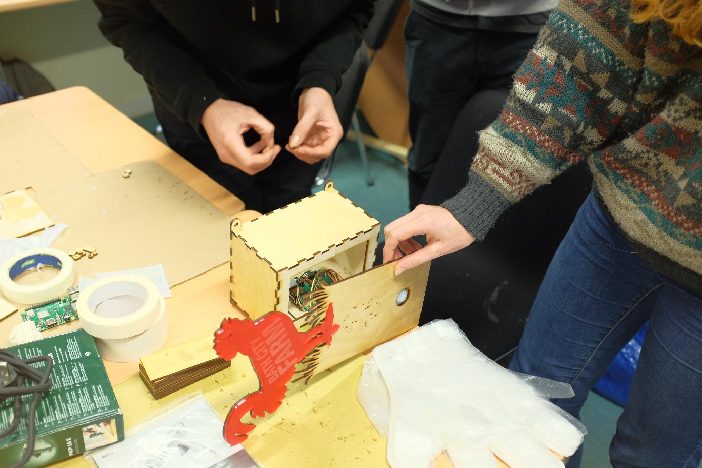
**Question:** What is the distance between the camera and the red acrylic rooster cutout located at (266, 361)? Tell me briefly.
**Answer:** 33.7 in, roughly.

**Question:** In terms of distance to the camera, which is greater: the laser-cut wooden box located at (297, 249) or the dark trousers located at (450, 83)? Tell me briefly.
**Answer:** Farther: the dark trousers

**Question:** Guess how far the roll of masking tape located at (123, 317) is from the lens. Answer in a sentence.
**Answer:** It's about 36.2 in away.

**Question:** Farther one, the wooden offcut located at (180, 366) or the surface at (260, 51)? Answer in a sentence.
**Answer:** The surface at (260, 51) is the farther one.

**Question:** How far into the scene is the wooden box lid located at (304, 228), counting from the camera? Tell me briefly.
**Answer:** Roughly 39.1 in from the viewpoint.

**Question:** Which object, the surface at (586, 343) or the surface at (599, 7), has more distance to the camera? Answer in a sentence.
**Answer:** The surface at (586, 343) is further away.

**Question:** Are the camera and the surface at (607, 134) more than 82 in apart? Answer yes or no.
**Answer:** No

